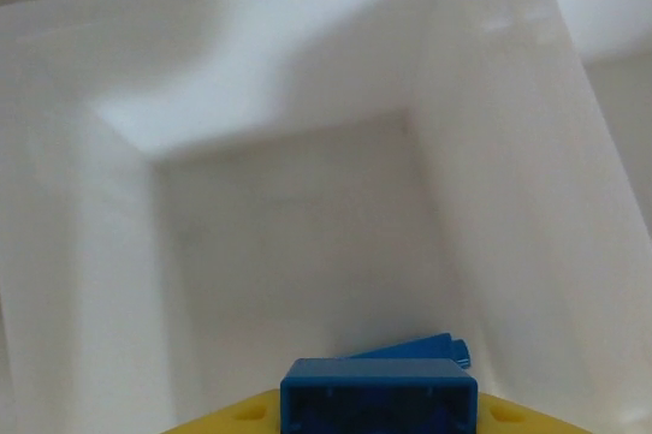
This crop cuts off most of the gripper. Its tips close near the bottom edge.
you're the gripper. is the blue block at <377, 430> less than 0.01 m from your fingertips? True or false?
False

